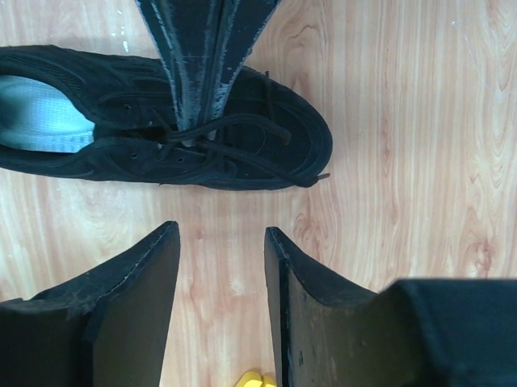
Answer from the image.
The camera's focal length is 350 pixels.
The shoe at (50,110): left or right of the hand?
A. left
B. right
A
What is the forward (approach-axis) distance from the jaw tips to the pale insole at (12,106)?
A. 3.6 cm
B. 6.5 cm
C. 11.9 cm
C
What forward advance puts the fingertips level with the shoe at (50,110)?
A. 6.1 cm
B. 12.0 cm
B
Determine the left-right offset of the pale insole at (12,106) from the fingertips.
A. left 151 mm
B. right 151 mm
A
